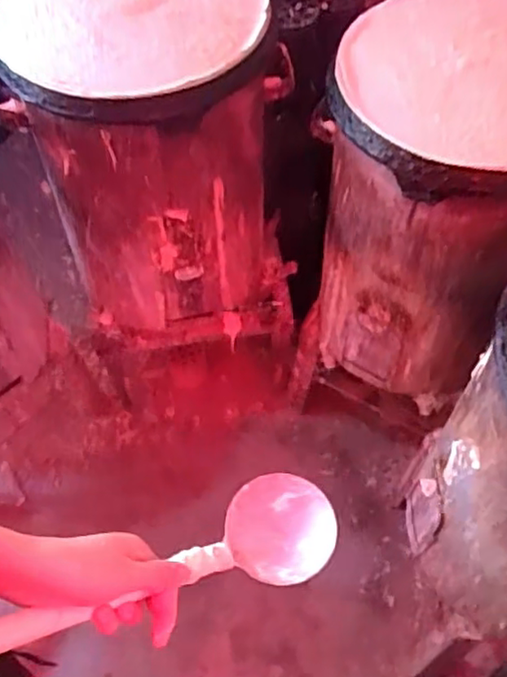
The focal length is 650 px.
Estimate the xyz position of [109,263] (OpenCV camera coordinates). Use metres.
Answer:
(-0.250, -0.118, 1.144)

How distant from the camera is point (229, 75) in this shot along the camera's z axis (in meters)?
0.900

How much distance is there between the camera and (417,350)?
109.3cm

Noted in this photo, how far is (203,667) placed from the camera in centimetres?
124.6

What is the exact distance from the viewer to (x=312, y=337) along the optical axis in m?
1.238

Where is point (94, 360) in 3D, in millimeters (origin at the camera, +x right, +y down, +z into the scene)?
(-382, 66, 1546)

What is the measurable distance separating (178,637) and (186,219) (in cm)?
85.2

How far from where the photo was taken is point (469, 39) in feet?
3.027

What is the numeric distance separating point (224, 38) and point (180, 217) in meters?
0.251

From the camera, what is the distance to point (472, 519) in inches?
31.62

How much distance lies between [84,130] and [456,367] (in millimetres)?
675

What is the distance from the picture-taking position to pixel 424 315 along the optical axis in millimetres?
1032

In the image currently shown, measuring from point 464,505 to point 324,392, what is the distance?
622mm

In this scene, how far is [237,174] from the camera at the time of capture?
40.84 inches

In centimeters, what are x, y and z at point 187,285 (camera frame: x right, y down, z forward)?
(-11.7, -8.1, 115.9)

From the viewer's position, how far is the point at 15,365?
1152 mm
